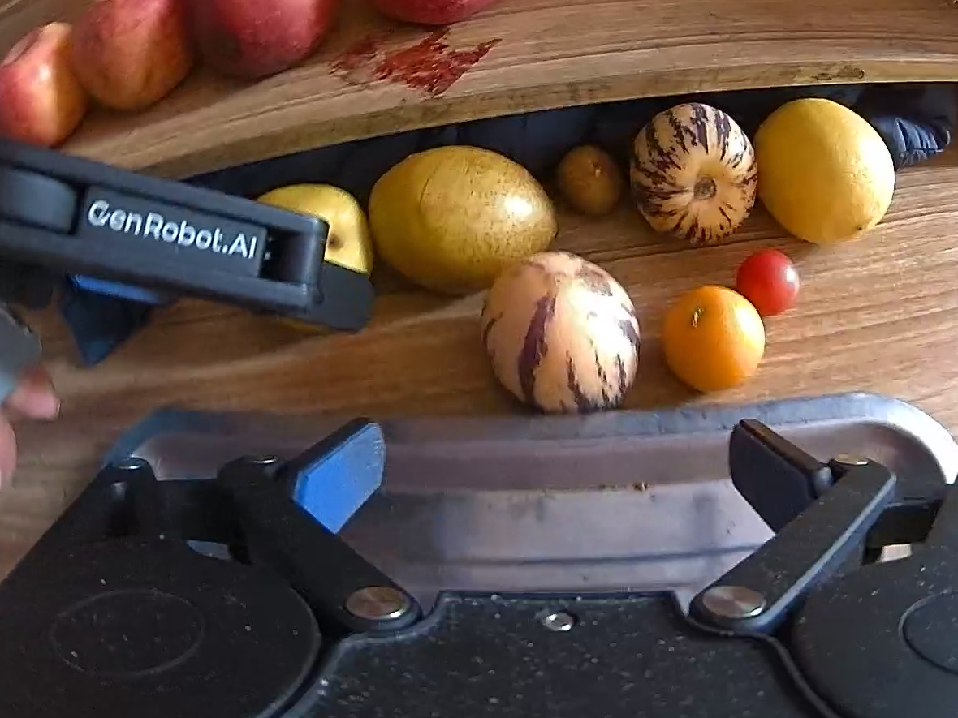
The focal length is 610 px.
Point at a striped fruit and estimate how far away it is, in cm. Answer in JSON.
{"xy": [560, 332], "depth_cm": 17.6}
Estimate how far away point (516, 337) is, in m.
0.179
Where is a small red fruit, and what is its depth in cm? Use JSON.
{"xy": [768, 281], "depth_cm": 21.0}
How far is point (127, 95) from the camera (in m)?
0.212
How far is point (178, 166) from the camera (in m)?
0.210
